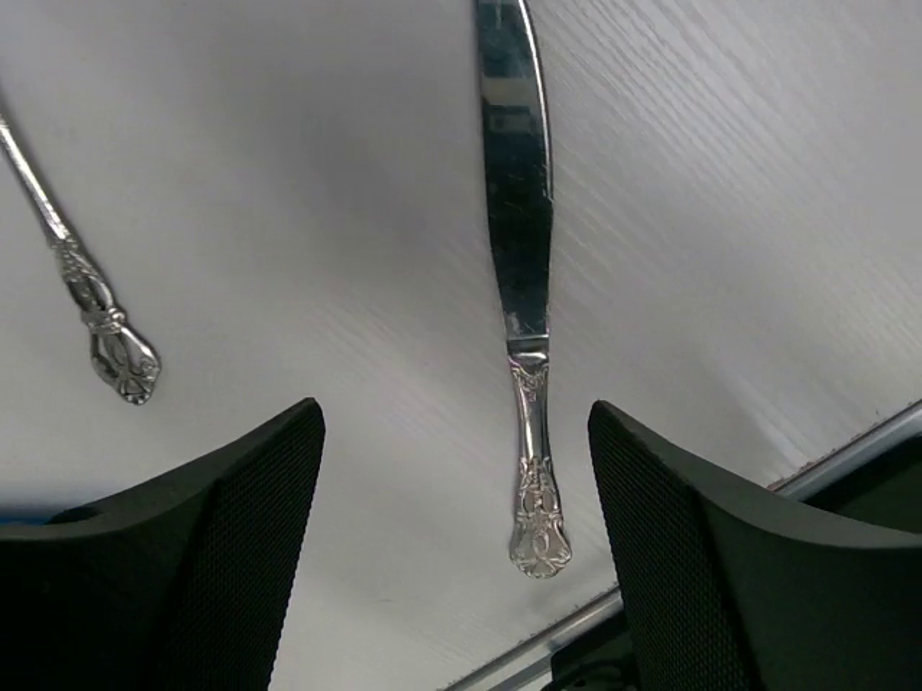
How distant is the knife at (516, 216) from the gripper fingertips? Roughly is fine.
~7 centimetres.
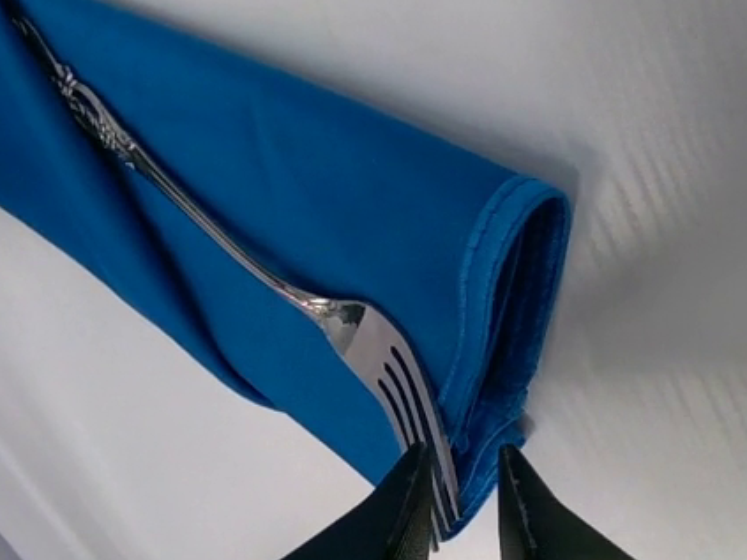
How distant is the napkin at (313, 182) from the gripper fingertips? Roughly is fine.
~7 centimetres.
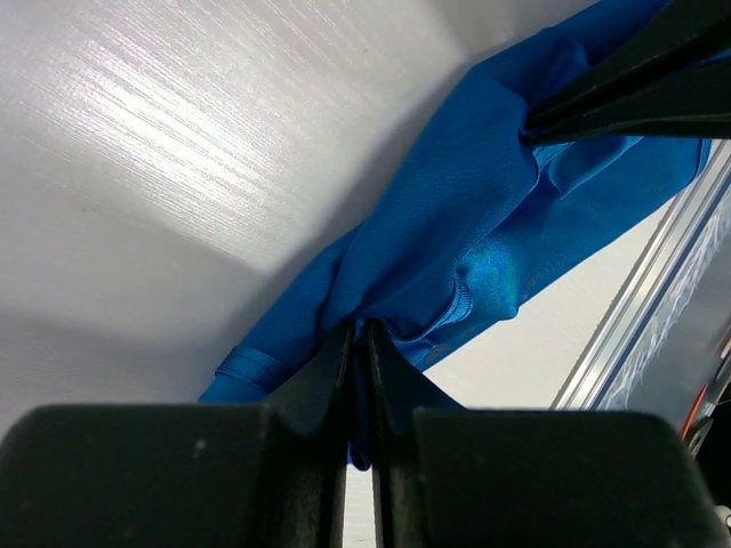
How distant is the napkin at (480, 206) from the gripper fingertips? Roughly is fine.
~6 centimetres.
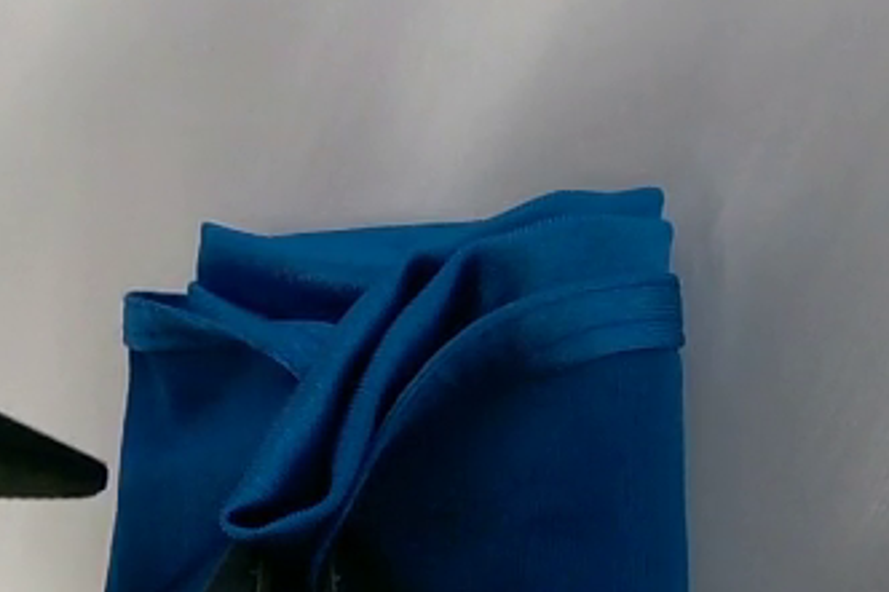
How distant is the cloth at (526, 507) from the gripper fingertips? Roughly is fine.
~4 centimetres.
